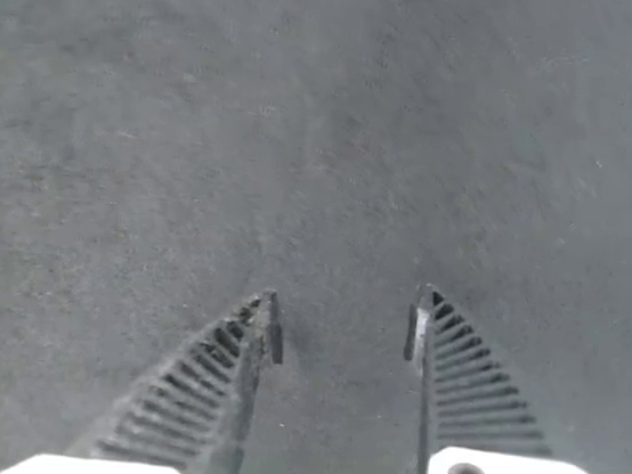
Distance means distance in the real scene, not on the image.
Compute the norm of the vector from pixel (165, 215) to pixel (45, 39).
6.7 cm

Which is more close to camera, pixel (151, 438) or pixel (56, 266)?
Pixel (151, 438)

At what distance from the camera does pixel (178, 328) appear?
17.9 cm

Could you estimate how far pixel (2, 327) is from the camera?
17.4 cm

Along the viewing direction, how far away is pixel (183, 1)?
16.8 cm

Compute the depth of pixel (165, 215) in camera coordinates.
17.5 cm

